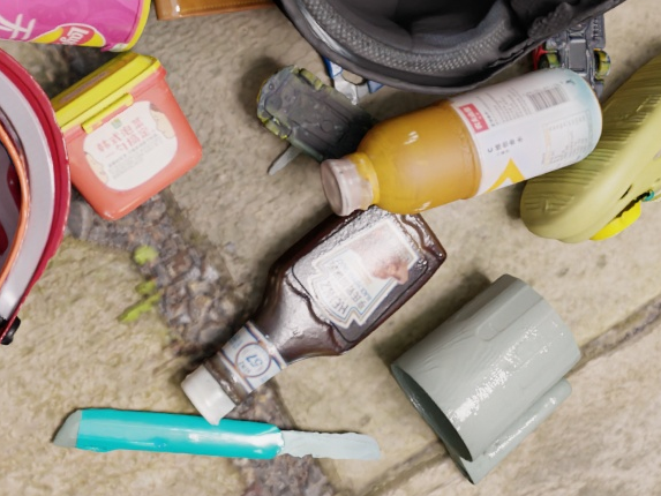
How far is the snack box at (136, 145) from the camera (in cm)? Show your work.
Opposite edges: (70, 177), (179, 105)
Real size ≈ 8.3 cm
Size in the image = √((179 − 70)² + (177 − 105)²) = 131 px
Focal length ≈ 1060 px
Depth = focal length × real size ÷ size in the image = 1060 × 8.3 ÷ 131 = 67.2 cm
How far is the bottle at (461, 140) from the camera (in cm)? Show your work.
Opposite edges: (324, 191), (599, 103)
Real size ≈ 19.0 cm
Size in the image = √((599 − 324)² + (191 − 103)²) = 289 px
Depth = focal length × real size ÷ size in the image = 1060 × 19.0 ÷ 289 = 69.7 cm
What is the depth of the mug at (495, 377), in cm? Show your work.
Opposite edges: (430, 428), (563, 322)
Real size ≈ 11.8 cm
Size in the image = √((563 − 430)² + (428 − 322)²) = 170 px
Depth = focal length × real size ÷ size in the image = 1060 × 11.8 ÷ 170 = 73.6 cm
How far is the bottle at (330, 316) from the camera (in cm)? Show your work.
Opposite edges: (191, 402), (422, 218)
Real size ≈ 19.9 cm
Size in the image = √((422 − 191)² + (402 − 218)²) = 295 px
Depth = focal length × real size ÷ size in the image = 1060 × 19.9 ÷ 295 = 71.5 cm
